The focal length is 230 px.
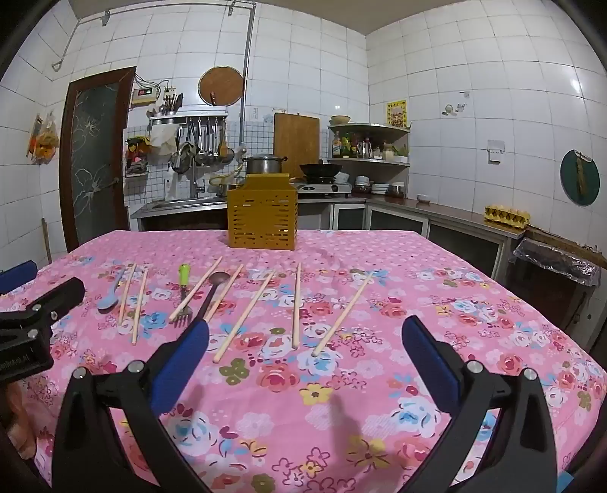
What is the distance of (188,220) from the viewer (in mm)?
1172

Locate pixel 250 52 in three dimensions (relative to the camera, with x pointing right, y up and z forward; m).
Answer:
(-0.445, 1.644, 1.403)

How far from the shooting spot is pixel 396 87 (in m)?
1.73

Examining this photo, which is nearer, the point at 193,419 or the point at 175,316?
the point at 193,419

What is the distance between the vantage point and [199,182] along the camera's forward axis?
1538mm

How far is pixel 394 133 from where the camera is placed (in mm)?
1824

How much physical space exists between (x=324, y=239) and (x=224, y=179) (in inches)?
51.46

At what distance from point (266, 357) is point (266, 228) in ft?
1.10

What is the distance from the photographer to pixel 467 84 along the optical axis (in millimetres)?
1125

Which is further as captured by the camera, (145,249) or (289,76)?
(289,76)

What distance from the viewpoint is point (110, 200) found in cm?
127.0

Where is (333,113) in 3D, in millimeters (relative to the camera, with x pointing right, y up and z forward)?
(280, 1283, 1941)

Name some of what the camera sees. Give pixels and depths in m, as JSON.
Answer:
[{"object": "yellow slotted holder", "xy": [262, 220], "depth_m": 0.494}]

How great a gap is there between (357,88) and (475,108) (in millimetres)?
1264

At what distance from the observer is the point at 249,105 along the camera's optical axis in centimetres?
157.3

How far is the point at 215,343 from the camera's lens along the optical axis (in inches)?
8.36

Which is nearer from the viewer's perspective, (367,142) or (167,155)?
(167,155)

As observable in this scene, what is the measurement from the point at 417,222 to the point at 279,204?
1075mm
